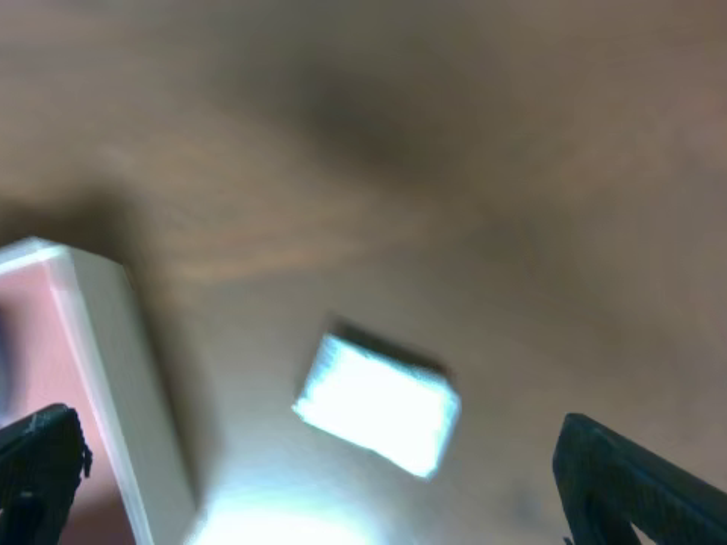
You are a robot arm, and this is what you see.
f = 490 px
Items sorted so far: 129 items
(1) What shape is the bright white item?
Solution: Roughly rectangular
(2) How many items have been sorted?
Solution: 129 items have been sorted so far.
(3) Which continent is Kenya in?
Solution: Africa
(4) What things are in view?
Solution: Small white block, pink and white box, dark gripper fingers, brown surface
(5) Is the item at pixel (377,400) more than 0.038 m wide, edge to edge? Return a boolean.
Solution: True
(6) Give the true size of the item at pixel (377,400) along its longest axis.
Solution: 0.107 m.
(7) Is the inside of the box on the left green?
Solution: No, it looks pink
